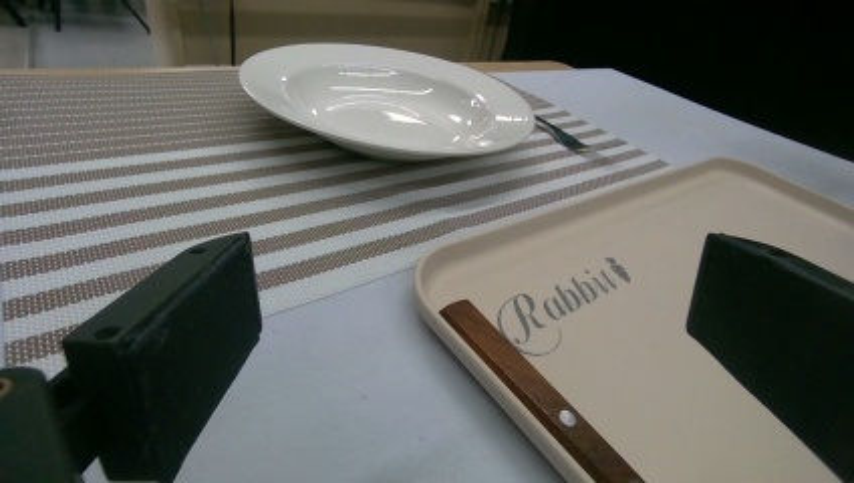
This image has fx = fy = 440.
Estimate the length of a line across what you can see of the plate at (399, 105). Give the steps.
True span ≈ 19.9 cm
Edges: (240, 79), (532, 128)
Span in pixels = √((532 − 240)² + (128 − 79)²) = 296 px
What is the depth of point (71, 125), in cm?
26.6
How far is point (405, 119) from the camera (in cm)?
35.5
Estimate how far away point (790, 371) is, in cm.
7.9
